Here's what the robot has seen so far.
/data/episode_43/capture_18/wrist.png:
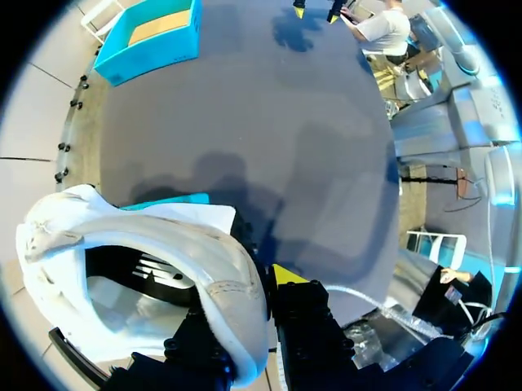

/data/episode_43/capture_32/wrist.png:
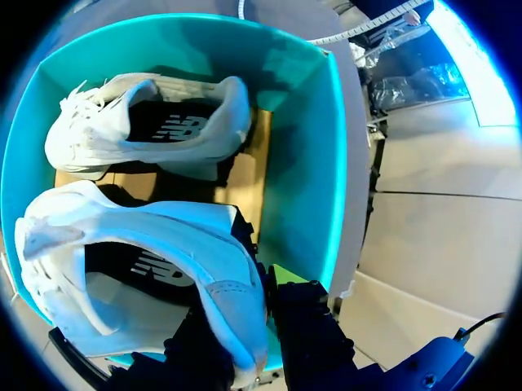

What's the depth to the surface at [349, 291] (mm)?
321
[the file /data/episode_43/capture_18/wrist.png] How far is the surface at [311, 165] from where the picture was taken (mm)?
427
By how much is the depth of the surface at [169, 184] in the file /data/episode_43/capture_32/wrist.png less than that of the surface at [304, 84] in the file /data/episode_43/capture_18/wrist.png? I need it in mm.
210
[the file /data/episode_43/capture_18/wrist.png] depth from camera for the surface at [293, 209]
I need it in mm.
430
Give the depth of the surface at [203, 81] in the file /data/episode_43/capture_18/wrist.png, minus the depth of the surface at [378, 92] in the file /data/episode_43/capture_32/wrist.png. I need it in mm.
-909
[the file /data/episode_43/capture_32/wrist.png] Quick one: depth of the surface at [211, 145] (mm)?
123
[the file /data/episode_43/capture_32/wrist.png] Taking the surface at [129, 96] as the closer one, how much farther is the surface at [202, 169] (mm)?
107
